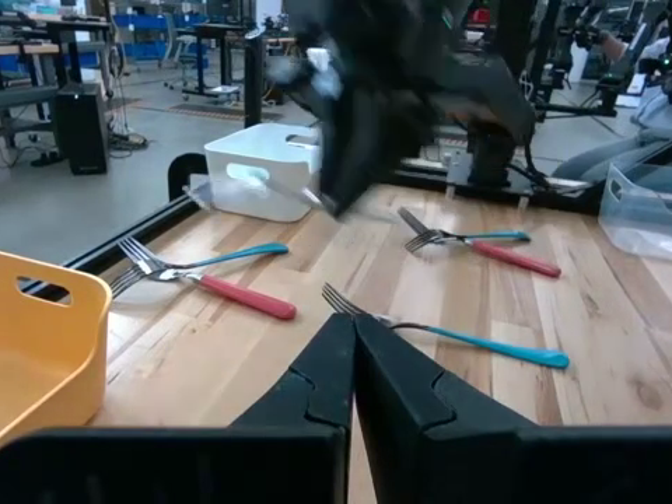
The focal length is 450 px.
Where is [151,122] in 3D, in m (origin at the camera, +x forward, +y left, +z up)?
(4.564, 1.892, 1.329)

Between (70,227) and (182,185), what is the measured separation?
7.314 ft

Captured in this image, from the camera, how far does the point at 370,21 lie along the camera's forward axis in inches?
9.82

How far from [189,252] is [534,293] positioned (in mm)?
355

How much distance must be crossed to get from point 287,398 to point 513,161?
733 mm

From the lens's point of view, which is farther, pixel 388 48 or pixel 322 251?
pixel 322 251

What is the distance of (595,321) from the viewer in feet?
1.379

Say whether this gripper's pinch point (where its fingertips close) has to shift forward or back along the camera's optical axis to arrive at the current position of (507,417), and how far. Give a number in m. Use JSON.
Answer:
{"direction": "back", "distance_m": 0.049}

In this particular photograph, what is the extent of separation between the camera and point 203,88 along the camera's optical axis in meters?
4.892

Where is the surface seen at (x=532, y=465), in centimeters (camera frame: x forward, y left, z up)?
(3.7, -1.6, -1.7)

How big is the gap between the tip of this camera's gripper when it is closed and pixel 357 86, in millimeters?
191

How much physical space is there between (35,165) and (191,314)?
12.433 feet

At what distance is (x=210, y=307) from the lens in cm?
38.9

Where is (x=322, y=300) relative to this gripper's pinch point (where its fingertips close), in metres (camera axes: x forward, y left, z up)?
(0.305, 0.017, -0.024)

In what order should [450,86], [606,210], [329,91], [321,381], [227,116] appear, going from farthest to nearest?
[227,116] > [606,210] > [329,91] > [450,86] > [321,381]

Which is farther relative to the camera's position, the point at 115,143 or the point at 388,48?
the point at 115,143

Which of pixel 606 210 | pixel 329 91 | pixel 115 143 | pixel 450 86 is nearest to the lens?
pixel 450 86

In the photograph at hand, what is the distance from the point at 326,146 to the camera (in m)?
0.280

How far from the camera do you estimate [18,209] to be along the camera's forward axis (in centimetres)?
266.2

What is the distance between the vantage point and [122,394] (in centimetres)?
28.9

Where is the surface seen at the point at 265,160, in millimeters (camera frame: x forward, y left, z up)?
(530, 84, 107)

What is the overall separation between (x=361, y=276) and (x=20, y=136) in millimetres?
4208

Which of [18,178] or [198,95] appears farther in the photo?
[198,95]

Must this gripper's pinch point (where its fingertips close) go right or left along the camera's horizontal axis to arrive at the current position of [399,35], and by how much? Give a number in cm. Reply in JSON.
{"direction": "right", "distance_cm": 3.0}

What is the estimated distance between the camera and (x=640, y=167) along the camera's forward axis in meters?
0.635

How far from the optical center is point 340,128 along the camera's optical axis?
27.3 cm

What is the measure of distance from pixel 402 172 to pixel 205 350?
0.500 metres
